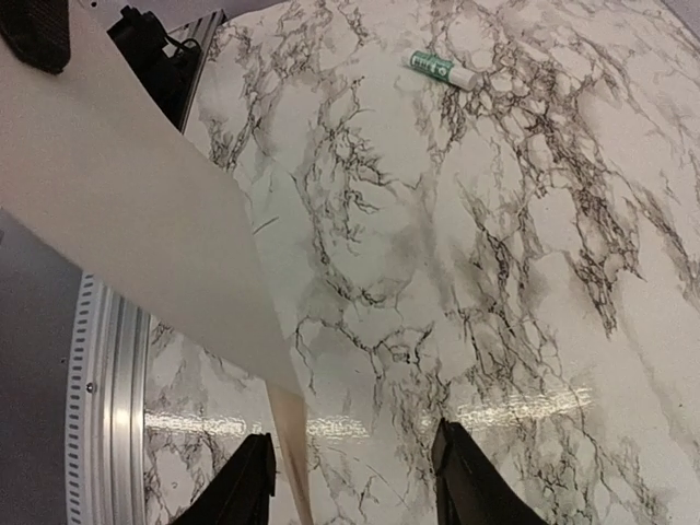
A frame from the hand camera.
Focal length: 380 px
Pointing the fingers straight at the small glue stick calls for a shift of 8.1 centimeters to the right and 12.0 centimeters up.
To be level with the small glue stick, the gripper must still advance 33.6 centimeters.
